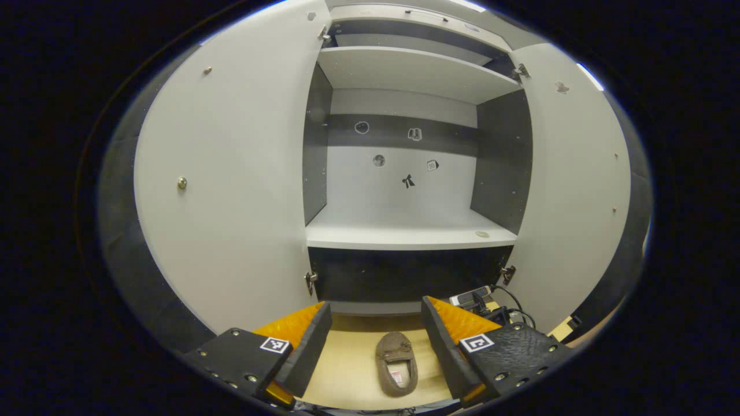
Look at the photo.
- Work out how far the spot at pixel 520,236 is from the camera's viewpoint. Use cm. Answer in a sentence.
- The spot at pixel 520,236 sits 31.9 centimeters from the camera.
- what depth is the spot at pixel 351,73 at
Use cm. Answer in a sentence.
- By my estimate, the spot at pixel 351,73 is 36.5 centimeters from the camera.
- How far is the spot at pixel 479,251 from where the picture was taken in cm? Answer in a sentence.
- Relative to the camera, the spot at pixel 479,251 sits at a depth of 47.2 centimeters.
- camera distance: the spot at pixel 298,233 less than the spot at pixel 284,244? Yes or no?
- no
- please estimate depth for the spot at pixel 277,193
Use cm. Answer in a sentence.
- In this image, the depth of the spot at pixel 277,193 is roughly 21.7 centimeters.
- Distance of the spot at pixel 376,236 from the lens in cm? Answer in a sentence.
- The depth at the spot at pixel 376,236 is 33.1 centimeters.
